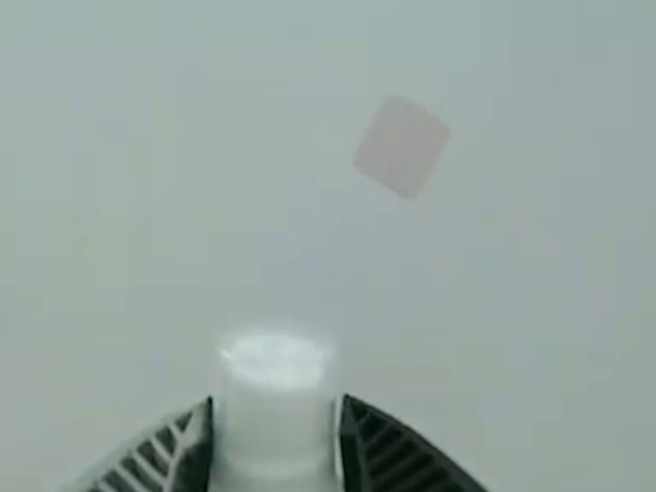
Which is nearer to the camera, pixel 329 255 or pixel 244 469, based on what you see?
pixel 244 469

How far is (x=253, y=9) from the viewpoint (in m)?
0.51

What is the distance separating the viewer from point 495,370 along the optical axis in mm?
616

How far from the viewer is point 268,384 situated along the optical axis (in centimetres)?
11.8

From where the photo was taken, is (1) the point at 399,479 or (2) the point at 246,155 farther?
(2) the point at 246,155

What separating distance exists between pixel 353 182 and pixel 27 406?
293 mm

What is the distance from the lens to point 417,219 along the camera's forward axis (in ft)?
1.85

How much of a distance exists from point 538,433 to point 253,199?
310mm

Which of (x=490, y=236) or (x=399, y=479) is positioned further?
(x=490, y=236)

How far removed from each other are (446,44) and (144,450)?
47.4 centimetres

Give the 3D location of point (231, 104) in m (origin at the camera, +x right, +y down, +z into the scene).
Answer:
(-0.065, -0.094, 0.518)

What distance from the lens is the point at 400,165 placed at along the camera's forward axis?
1.805 feet

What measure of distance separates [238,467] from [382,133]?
0.44 metres

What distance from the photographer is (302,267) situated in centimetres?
56.5

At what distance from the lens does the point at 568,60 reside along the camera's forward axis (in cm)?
55.7

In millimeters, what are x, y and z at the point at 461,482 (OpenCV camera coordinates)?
(17, 31, 98)

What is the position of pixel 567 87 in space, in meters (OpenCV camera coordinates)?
(0.171, -0.113, 0.561)

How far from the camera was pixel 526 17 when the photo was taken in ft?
1.79

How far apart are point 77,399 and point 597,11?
1.540 ft

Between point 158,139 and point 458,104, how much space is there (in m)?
0.21

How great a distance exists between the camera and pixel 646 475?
0.67m
